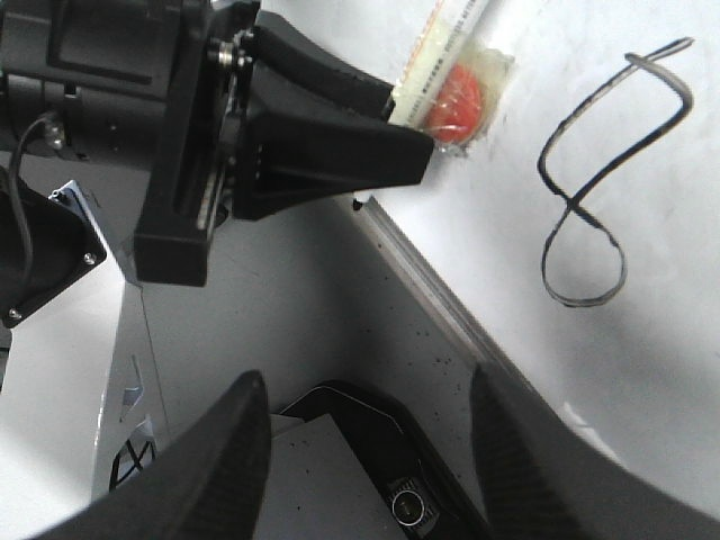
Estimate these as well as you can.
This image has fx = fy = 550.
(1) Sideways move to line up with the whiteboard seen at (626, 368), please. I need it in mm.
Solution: 90 millimetres right
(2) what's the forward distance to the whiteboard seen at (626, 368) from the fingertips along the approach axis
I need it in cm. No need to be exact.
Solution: 7 centimetres
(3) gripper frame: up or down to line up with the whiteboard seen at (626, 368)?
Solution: down
